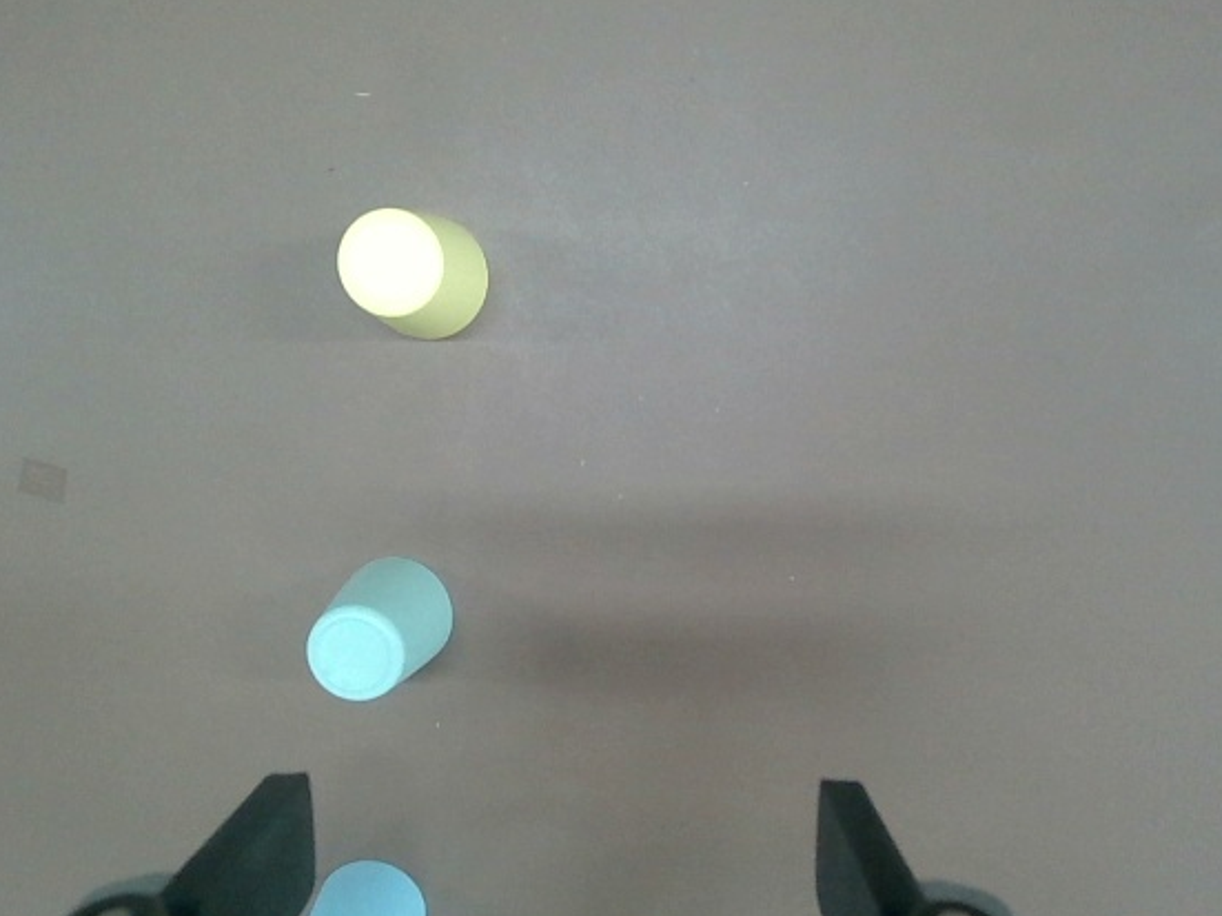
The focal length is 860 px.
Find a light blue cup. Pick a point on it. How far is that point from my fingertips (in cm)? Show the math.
Where the fingertips would meet: at (574, 799), depth ≈ 16.4 cm
Light blue cup: at (387, 626), depth ≈ 48.0 cm
Ahead = object depth - fingertip depth = 48.0 - 16.4 = 31.6 cm
Right of the fingertips ≈ -12.6 cm
Down from the fingertips ≈ 1.8 cm
Distance = sqrt(ahead^2 + right^2 + down^2) = sqrt(31.6^2 + (-12.6)^2 + 1.8^2) = 34.1 cm
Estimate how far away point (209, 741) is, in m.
0.581
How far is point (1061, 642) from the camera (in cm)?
56.2
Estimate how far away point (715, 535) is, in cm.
55.6
